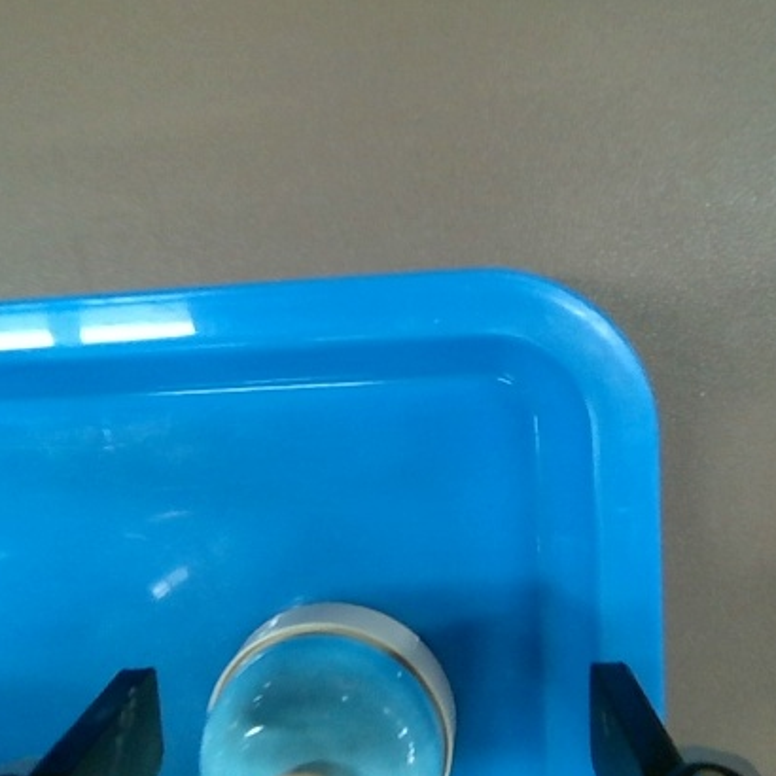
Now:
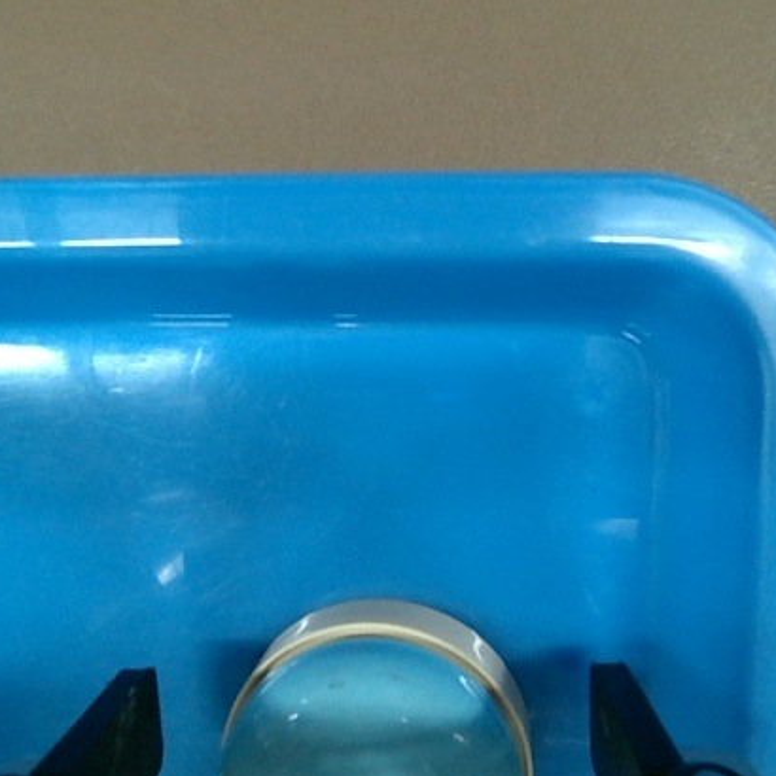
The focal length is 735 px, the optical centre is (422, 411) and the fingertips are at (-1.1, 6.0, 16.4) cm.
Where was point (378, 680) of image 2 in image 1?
[321, 667]
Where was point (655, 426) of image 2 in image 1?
[530, 452]
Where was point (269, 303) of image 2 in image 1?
[233, 375]
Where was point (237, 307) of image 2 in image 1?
[210, 379]
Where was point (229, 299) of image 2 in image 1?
[202, 374]
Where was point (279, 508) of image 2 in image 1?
[247, 533]
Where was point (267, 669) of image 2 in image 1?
[240, 660]
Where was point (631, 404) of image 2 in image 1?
[511, 435]
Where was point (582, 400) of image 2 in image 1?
[474, 435]
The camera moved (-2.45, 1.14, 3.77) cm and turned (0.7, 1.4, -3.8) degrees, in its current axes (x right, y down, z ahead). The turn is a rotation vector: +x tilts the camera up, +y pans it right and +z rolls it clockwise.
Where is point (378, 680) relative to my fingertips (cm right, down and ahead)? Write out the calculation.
Same point in image 1: (321, 667)
Lens distortion: small
Without the rotation = (321, 667) rotated by (-0.7, -1.4, 3.8) degrees = (285, 670)
Parallax in x = 285 − 378 = -93 px
Pixels from centre = 285 − 422 = -137 px
Depth = (focal length × move right − pixels from centre × move ahead) ÷ parallax = (735 × (-2.45) − (-137) × 3.77) ÷ (-93) = (-1800.75 − (-516.49)) ÷ (-93) = -1284.26 ÷ (-93) = 13.8 cm
Right of the camera = (x − centre x) × depth ÷ focal length = (378 − 422) × 13.8 ÷ 735 = -0.8 cm
Down from the camera = (y − centre y) × depth ÷ focal length = (680 − 411) × 13.8 ÷ 735 = 5.1 cm
From the fingertips = (right, down, depth) − fingertips = (-0.8, 5.1, 13.8) − (-1.1, 6.0, 16.4) = (0.3, -0.9, -2.6) cm
Between the fingers? maybe
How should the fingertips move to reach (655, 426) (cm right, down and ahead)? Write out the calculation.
Same point in image 1: (530, 452)
Lens distortion: small
Without the rotation = (530, 452) rotated by (-0.7, -1.4, 3.8) degrees = (509, 467)
Parallax in x = 509 − 655 = -146 px
Pixels from centre = 509 − 422 = 87 px
Depth = (focal length × move right − pixels from centre × move ahead) ÷ parallax = (735 × (-2.45) − 87 × 3.77) ÷ (-146) = (-1800.75 − 327.99) ÷ (-146) = -2128.74 ÷ (-146) = 14.6 cm
Right of the camera = (x − centre x) × depth ÷ focal length = (655 − 422) × 14.6 ÷ 735 = 4.6 cm
Down from the camera = (y − centre y) × depth ÷ focal length = (426 − 411) × 14.6 ÷ 735 = 0.3 cm
From the fingertips = (right, down, depth) − fingertips = (4.6, 0.3, 14.6) − (-1.1, 6.0, 16.4) = (5.7, -5.7, -1.8) cm
Between the fingers? no
